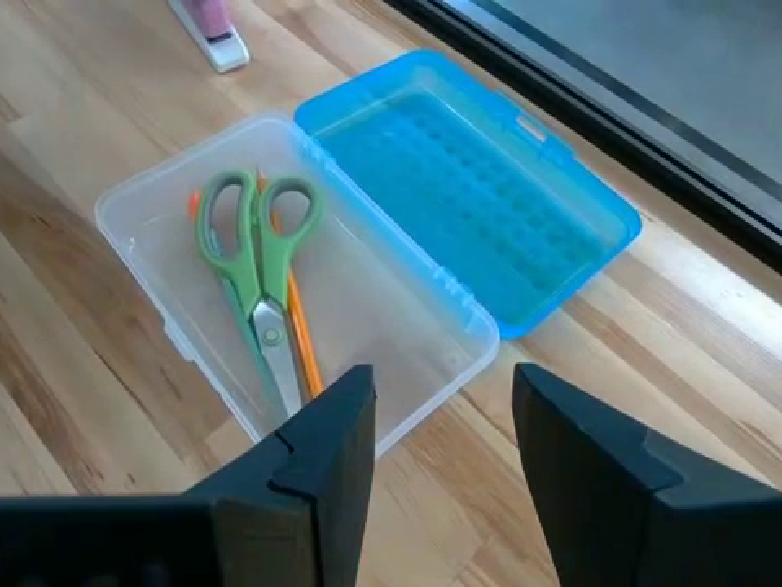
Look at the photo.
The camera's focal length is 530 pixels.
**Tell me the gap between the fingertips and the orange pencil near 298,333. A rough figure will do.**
20 centimeters

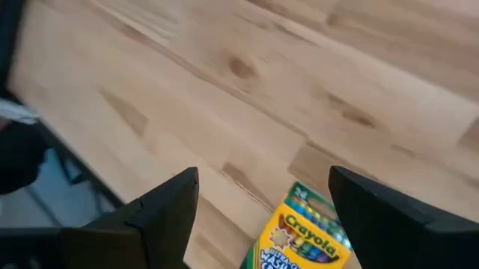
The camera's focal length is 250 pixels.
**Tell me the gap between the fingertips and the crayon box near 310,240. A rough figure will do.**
14 centimeters

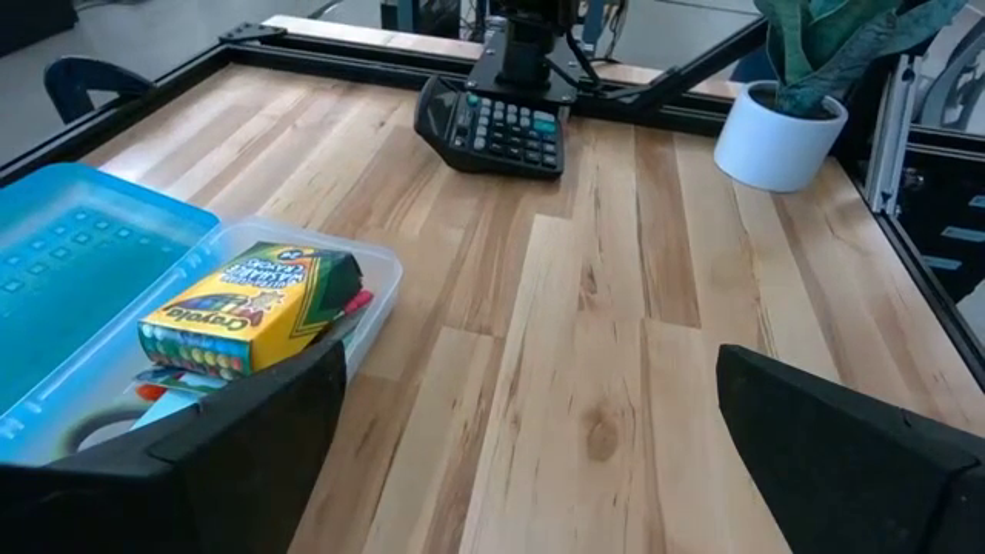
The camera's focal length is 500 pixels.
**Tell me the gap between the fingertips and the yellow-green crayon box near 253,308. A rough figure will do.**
21 centimeters

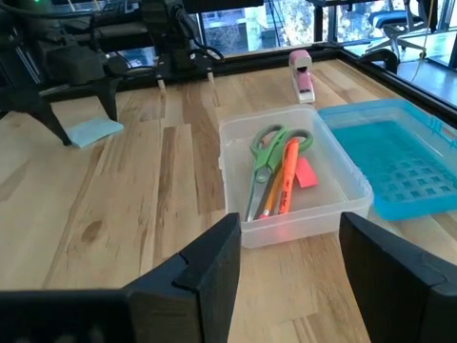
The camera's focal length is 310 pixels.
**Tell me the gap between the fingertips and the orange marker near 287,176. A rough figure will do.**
23 centimeters

